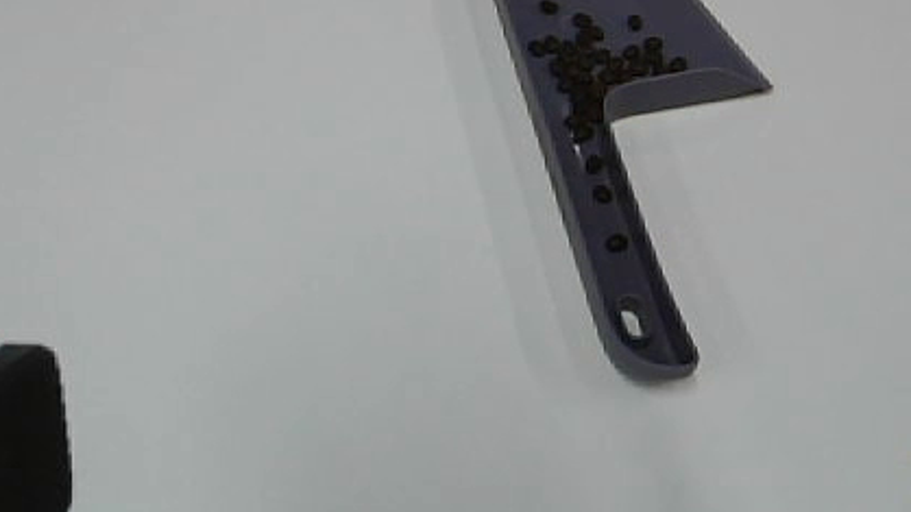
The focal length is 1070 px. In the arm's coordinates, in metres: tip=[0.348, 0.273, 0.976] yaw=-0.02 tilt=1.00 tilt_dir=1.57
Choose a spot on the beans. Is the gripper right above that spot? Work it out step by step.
Beans: at (596, 64)
Spot straight below the gripper: below the image
Gap right in the image ≈ 0.040 m
Gap up in the image ≈ 0.278 m
Image right, in the arm's axes = (cos(yaw), sin(yaw)) = (cos(-0.02), sin(-0.02)) = (1.000, -0.020)
Image up, in the arm's axes = (-sin(yaw), cos(yaw)) = (0.020, 1.000)
Move = gap right × image right + gap up × image up = 0.040 × (1.000, -0.020) + 0.278 × (0.020, 1.000) = (0.046, 0.277) m
Target = tip + move = (0.348, 0.273) + (0.046, 0.277) = (0.394, 0.550) m
Length of the move = √(0.046² + 0.277²) = 0.281 m
Lined up (within 0.02 m)? 0.281 ≥ 0.02, so no
